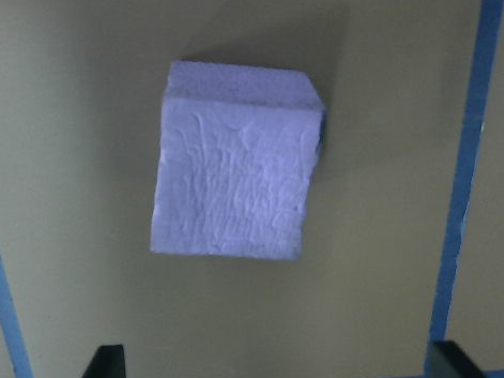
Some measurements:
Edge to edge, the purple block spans 0.054 meters.
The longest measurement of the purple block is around 0.080 meters.
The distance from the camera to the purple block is 0.171 meters.
